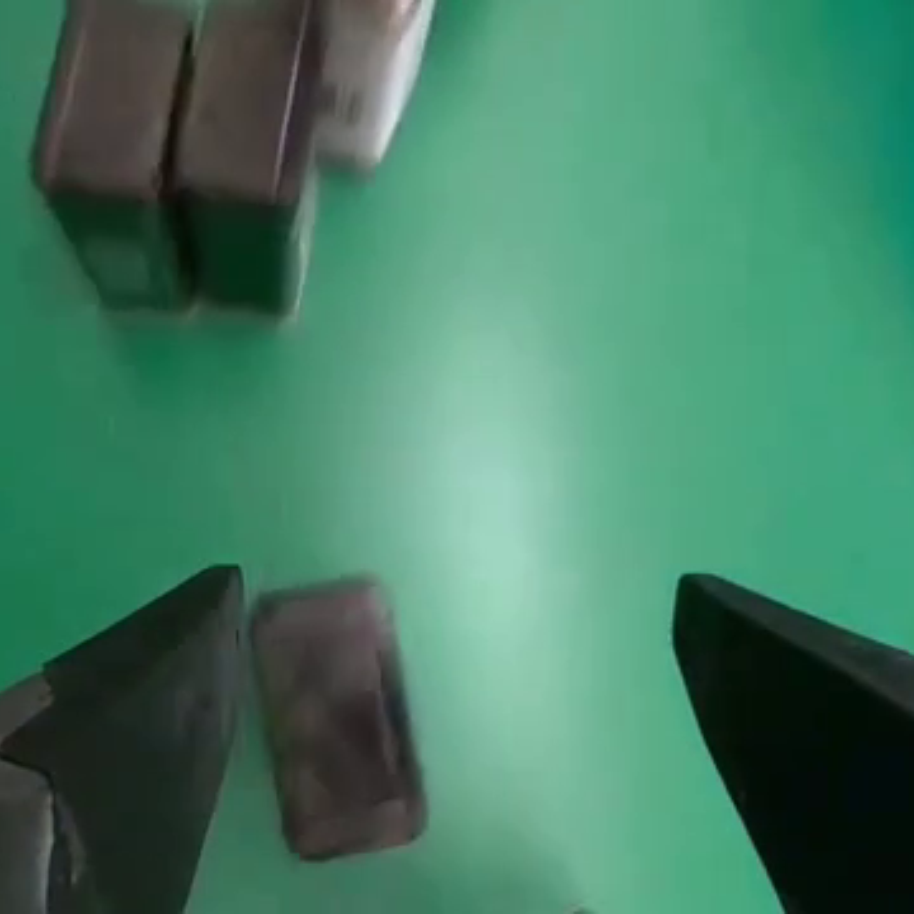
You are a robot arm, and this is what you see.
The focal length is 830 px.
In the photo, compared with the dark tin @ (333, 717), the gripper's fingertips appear higher.
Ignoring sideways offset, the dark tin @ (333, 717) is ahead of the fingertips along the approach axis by 4.6 cm.
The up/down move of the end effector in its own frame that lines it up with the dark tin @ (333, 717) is 5.4 cm down.
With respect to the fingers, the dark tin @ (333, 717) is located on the left.
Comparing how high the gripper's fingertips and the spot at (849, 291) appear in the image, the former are lower.
